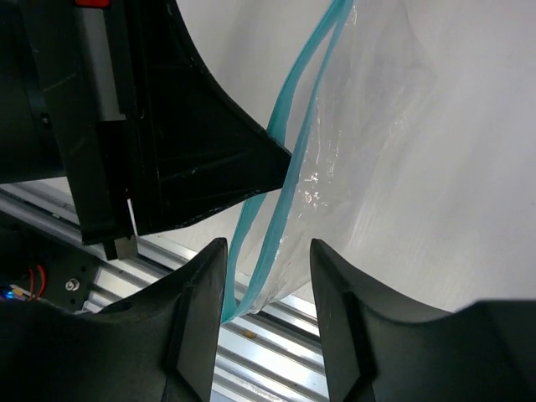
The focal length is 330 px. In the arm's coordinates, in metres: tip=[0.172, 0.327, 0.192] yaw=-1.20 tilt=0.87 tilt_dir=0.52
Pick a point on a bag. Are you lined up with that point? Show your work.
Bag: at (374, 77)
Going straight down, the gripper lands at: (301, 222)
Gap right in the image ≈ 0.071 m
Gap up in the image ≈ 0.140 m
Image right, in the arm's axes = (cos(yaw), sin(yaw)) = (cos(-1.20), sin(-1.20)) = (0.362, -0.932)
Image up, in the arm's axes = (-sin(yaw), cos(yaw)) = (0.932, 0.362)
Move = gap right · image right + gap up · image up = 0.071 · (0.362, -0.932) + 0.140 · (0.932, 0.362) = (0.156, -0.015) m
Goal = tip + move = (0.172, 0.327) + (0.156, -0.015) = (0.328, 0.312) m
Length of the move = √(0.156² + (-0.015)²) = 0.157 m
Lined up (within 0.02 m)? 0.157 ≥ 0.02, so no
